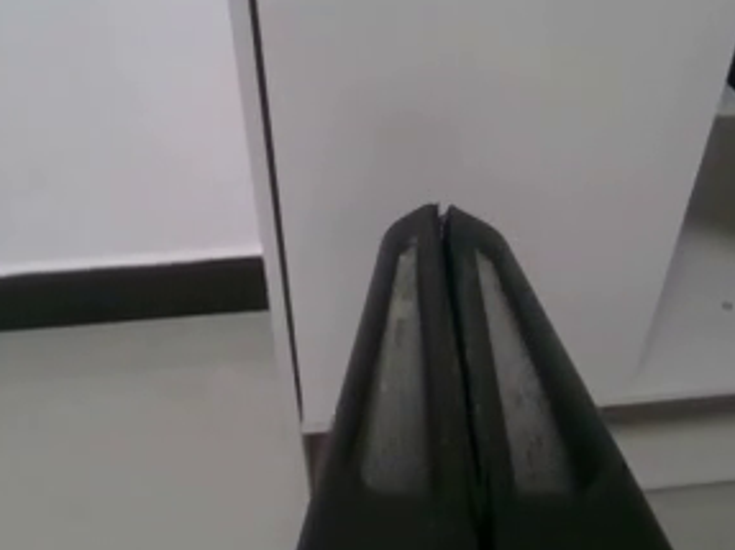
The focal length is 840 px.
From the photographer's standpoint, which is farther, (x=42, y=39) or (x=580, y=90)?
(x=42, y=39)

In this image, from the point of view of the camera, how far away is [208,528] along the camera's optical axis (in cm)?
57.2

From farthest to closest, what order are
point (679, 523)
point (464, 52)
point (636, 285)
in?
point (679, 523), point (636, 285), point (464, 52)

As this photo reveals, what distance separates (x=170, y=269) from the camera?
2.146ft

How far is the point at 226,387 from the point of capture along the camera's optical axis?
644 millimetres

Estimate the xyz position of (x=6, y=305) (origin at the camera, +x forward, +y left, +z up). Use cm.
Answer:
(65.1, 28.1, -2.4)

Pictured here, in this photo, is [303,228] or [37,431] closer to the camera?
[303,228]

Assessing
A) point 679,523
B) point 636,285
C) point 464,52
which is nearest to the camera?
point 464,52

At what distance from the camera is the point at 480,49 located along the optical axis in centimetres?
34.2

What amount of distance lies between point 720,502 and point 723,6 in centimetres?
39.0

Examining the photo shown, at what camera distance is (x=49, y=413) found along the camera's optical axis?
628 millimetres

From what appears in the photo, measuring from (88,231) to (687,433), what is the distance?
473mm

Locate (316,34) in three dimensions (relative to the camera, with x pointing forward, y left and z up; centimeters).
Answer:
(32.8, 2.0, 9.5)

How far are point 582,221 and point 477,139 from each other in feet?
0.251

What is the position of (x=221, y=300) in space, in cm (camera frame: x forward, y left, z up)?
(67.7, 11.8, -2.0)

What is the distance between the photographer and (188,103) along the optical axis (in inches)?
22.55

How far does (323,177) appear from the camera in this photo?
14.74 inches

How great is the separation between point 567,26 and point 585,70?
2.3 cm

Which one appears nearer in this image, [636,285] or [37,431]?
[636,285]

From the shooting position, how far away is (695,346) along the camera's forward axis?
51.9 cm

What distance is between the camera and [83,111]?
57.0 centimetres

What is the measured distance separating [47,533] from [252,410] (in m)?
0.164

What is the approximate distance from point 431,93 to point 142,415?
1.263 ft
